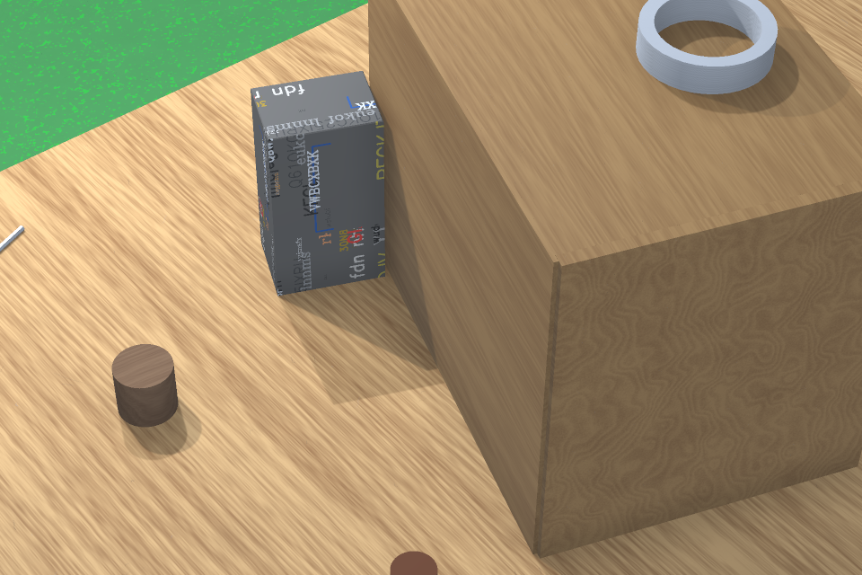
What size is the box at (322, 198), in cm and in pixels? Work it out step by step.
Physical span ~ 18.0 cm
Opposite edges: (314, 78), (329, 286)
Span in pixels = sqrt((329 - 314)**2 + (286 - 78)**2) = 209 px
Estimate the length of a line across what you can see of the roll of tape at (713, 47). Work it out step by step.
Physical span ~ 9.6 cm
Opposite edges: (636, 47), (774, 47)
Span in pixels = 774 - 636 = 138 px
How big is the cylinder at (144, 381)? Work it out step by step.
Physical span ~ 6.4 cm
Opposite edges: (139, 344), (151, 426)
Span in pixels = sqrt((151 - 139)**2 + (426 - 344)**2) = 83 px
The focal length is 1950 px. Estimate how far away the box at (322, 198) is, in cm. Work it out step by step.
Depth = focal length * physical span / span in pixels = 1950 * 18.0 / 209 = 167.9 cm
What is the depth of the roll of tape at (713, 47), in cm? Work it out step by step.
Depth = focal length * physical span / span in pixels = 1950 * 9.6 / 138 = 135.7 cm
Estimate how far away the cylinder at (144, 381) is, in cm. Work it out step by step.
Depth = focal length * physical span / span in pixels = 1950 * 6.4 / 83 = 150.4 cm
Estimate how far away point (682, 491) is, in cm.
143.9
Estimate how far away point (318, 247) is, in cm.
160.2
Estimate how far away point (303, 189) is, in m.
1.555
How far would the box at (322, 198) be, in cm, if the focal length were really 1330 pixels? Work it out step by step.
Depth = focal length * physical span / span in pixels = 1330 * 18.0 / 209 = 114.5 cm
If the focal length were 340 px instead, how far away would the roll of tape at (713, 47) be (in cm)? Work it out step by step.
Depth = focal length * physical span / span in pixels = 340 * 9.6 / 138 = 23.7 cm
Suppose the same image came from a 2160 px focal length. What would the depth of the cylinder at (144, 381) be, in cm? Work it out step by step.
Depth = focal length * physical span / span in pixels = 2160 * 6.4 / 83 = 166.6 cm
